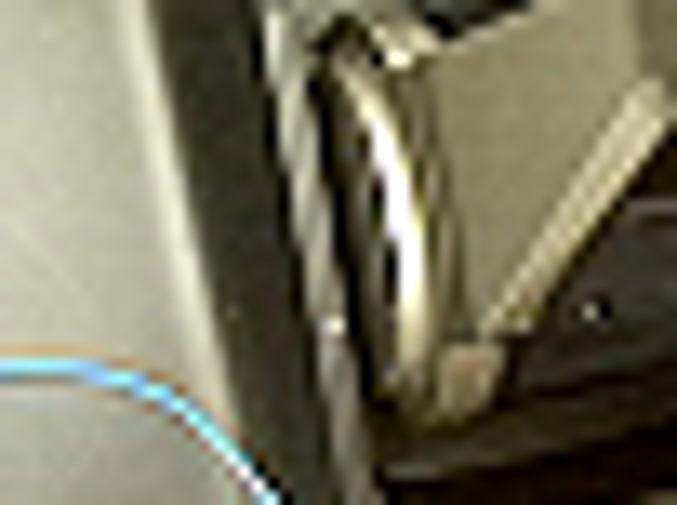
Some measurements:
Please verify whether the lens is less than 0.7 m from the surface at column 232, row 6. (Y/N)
Y
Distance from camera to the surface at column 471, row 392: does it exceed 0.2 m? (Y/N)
Y
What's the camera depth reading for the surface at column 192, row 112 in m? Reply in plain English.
Looks like 0.380 m.
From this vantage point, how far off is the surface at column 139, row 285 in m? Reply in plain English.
It's roughly 0.375 m from the lens.
